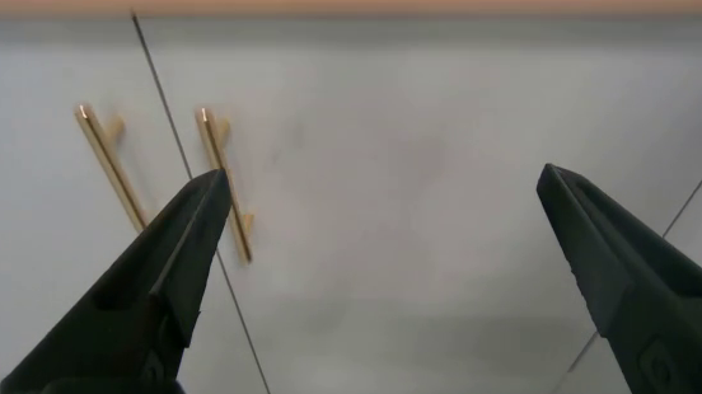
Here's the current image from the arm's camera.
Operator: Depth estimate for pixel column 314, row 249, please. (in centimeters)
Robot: 37.6 cm.
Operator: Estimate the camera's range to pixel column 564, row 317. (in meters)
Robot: 0.449 m.
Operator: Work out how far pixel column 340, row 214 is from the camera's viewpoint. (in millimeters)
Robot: 343 mm.
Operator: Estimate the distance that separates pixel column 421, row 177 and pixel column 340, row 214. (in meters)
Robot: 0.075 m.
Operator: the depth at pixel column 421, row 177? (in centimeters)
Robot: 31.2 cm.
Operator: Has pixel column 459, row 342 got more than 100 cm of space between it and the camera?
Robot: No.
